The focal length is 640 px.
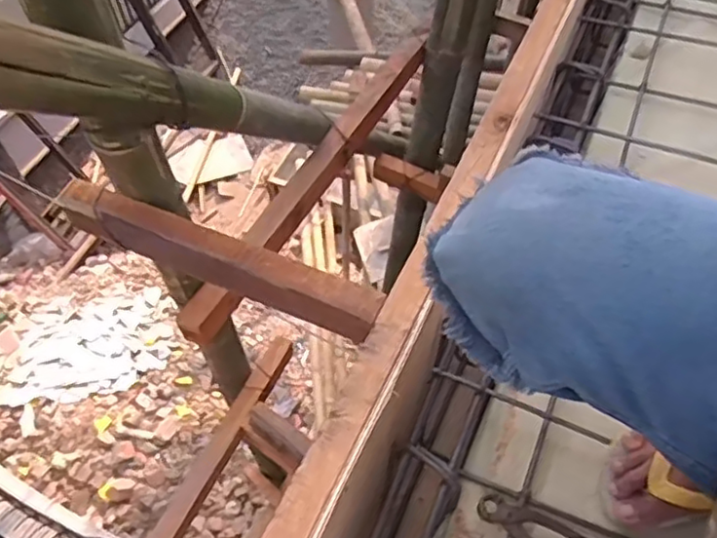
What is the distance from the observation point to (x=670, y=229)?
0.374 meters

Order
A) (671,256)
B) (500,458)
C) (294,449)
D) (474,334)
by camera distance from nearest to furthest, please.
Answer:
(671,256) < (474,334) < (500,458) < (294,449)

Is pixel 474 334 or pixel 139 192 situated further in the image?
pixel 139 192

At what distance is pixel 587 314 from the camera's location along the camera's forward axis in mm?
372

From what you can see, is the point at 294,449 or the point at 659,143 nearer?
the point at 659,143

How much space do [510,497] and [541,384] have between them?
0.306m

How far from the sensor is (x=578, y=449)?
27.26 inches

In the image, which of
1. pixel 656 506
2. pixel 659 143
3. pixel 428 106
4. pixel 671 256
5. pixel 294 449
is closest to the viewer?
pixel 671 256

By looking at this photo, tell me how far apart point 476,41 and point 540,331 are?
1.814 metres

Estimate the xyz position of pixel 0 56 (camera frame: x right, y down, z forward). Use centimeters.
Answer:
(-22.7, -13.5, 40.9)

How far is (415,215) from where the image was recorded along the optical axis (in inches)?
68.03

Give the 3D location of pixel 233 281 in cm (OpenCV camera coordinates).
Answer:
(-13.6, 1.3, 70.2)

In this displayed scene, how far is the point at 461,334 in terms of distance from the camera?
1.436 feet

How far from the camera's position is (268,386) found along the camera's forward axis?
49.29 inches

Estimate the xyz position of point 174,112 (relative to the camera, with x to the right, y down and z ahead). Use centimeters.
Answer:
(-18.2, -15.5, 64.0)

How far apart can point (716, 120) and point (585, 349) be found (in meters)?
0.804

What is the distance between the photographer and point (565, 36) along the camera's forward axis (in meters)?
1.089

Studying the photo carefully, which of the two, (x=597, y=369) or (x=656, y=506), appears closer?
(x=597, y=369)

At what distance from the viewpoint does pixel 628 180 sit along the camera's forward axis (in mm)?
406

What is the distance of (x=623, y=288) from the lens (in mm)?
370

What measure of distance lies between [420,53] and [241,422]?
0.788 m

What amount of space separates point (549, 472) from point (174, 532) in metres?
0.714

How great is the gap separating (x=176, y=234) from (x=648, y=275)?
1.625ft
